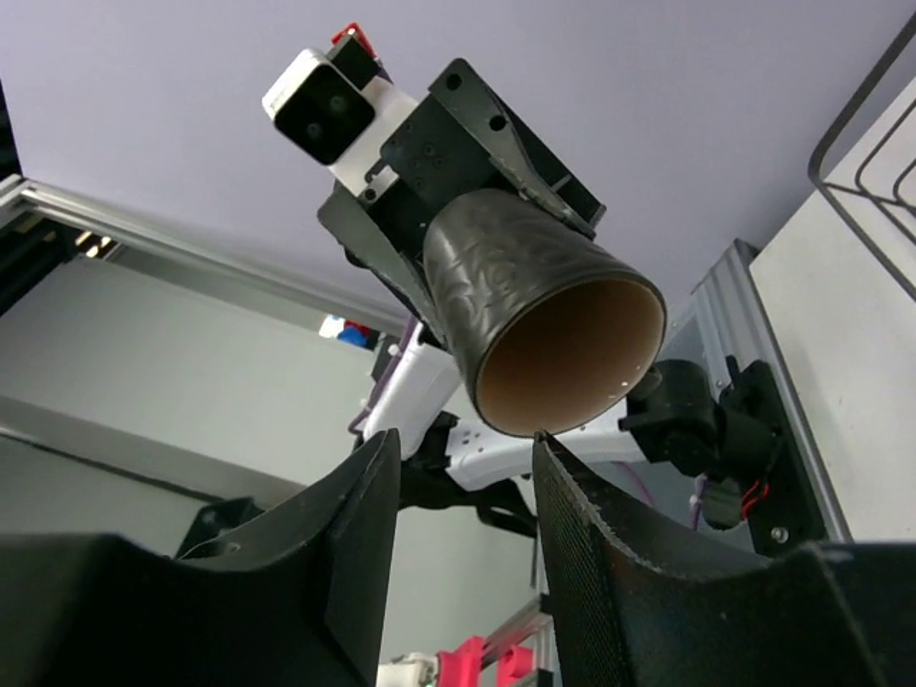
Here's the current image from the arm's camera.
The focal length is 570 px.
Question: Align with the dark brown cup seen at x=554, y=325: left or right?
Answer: right

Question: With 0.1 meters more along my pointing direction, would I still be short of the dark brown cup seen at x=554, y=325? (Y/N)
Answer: N.

